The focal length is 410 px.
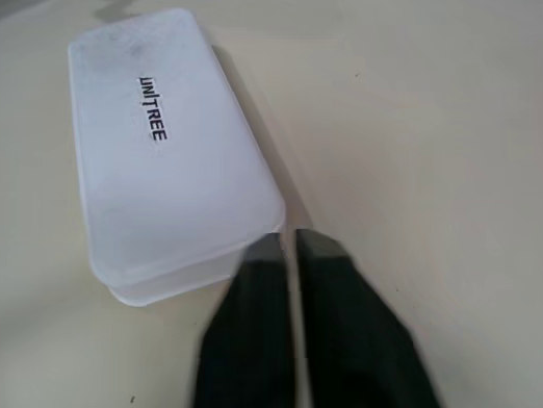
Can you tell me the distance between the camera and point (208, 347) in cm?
6.8

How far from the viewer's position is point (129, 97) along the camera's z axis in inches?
7.47

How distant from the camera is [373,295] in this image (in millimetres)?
73

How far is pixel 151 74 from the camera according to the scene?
20.0 cm

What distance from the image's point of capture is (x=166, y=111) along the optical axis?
7.18 inches

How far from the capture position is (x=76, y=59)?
0.213 m

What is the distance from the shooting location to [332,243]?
3.42 inches

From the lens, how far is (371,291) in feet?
0.242
